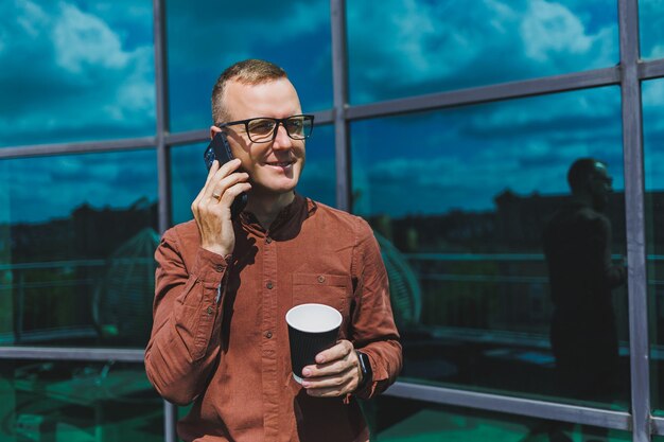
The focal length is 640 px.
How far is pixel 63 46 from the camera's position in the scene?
4.08 meters

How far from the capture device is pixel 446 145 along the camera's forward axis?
4.18 m

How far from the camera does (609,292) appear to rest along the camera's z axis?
111 inches

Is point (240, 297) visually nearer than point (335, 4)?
Yes

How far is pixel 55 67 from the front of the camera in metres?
4.11

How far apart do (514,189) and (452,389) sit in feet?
5.34

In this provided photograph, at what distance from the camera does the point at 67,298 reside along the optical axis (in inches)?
165

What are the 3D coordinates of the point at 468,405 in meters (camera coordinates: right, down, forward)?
(0.63, 0.86, 2.95)

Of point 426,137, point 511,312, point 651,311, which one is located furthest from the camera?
point 511,312

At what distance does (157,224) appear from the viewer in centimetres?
390

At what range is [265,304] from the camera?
1.82m

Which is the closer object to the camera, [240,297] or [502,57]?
[240,297]

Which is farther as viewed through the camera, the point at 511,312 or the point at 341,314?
the point at 511,312

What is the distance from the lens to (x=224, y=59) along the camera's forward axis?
379 centimetres

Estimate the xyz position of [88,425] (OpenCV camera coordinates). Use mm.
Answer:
(-1584, 1332, 4133)

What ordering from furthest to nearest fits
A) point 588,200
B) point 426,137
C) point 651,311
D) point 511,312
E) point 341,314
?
point 511,312, point 426,137, point 588,200, point 651,311, point 341,314

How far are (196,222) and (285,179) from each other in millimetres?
274

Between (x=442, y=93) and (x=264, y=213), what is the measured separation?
4.59 feet

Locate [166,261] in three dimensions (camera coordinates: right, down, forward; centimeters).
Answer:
(-48, 12, 185)

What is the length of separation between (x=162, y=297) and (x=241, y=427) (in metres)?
0.43

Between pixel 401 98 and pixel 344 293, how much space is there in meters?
1.66

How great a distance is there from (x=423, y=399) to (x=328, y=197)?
1157 mm

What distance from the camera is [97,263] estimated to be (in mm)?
4148
